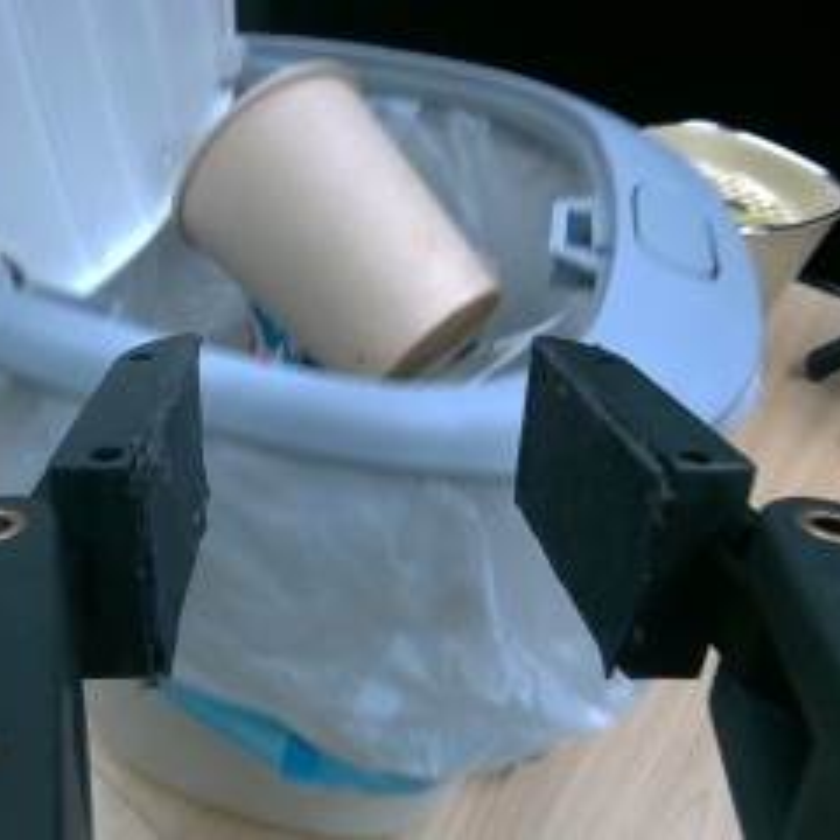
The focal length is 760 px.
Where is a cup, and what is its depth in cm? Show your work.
Position in the image: (341, 218)
Edge pixels: (232, 106), (430, 369)
Size in pixels = √((430 − 232)² + (369 − 106)²) = 329 px
Real size ≈ 9.0 cm
Distance from the camera = focal length × real size / size in pixels = 760 × 9.0 / 329 = 20.8 cm
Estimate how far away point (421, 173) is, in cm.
27.6
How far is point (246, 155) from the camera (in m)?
0.209
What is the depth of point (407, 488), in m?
0.136
